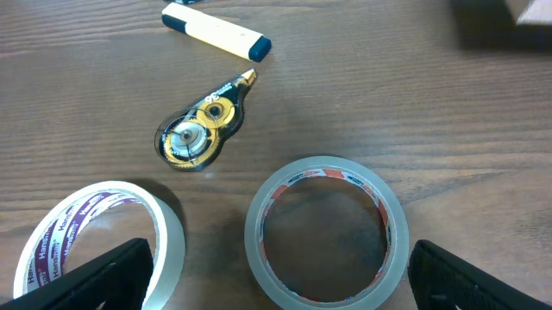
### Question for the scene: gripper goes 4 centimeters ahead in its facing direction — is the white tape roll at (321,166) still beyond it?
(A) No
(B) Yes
B

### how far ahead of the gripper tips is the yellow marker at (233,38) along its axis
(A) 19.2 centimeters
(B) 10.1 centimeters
A

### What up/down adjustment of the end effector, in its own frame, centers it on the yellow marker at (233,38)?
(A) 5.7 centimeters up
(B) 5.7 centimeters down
A

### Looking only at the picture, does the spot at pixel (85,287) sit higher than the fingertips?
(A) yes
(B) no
B

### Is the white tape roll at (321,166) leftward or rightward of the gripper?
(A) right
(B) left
A

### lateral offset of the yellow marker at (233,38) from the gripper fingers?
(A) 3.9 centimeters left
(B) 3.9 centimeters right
A

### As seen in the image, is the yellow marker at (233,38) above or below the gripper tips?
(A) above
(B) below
A

